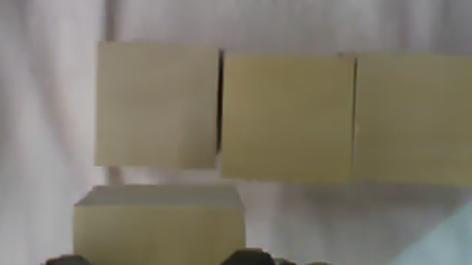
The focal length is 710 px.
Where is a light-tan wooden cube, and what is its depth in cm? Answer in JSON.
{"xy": [424, 93], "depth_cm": 32.8}
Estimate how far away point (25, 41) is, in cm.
39.7
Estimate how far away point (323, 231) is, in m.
0.387
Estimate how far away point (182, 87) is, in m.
0.335
